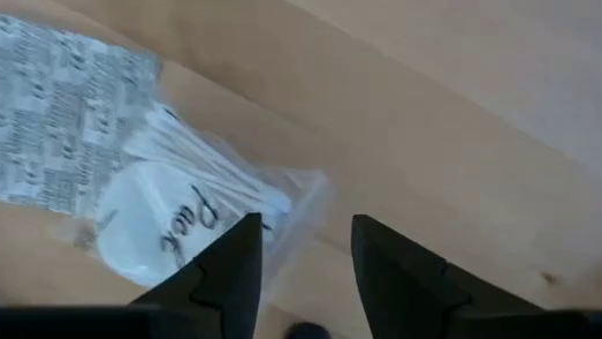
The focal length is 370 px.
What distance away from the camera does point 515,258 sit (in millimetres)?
205

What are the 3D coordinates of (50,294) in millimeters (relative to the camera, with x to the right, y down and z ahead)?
(-139, 69, 197)

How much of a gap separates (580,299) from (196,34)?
0.24 m

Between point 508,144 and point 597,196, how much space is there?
5.6 centimetres

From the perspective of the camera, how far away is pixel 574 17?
17.6 centimetres

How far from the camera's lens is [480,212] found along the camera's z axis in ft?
0.65

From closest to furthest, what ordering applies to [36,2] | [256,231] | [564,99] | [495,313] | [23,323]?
[23,323], [495,313], [256,231], [36,2], [564,99]

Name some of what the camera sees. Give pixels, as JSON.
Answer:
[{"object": "clear crinkly swab packet", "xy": [180, 218]}]

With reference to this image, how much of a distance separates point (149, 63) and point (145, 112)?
0.02 m

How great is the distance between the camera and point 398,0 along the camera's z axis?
17.0 centimetres

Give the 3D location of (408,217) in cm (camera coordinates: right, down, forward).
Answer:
(5.5, 2.4, 19.6)

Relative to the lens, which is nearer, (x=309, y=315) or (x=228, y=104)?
(x=228, y=104)

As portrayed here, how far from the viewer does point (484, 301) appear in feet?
0.21

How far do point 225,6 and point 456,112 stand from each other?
119 millimetres

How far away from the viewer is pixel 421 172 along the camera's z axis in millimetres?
191

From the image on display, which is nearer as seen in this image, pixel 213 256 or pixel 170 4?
pixel 213 256

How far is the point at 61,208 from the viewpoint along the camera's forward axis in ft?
0.61

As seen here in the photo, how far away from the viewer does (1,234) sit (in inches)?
7.37
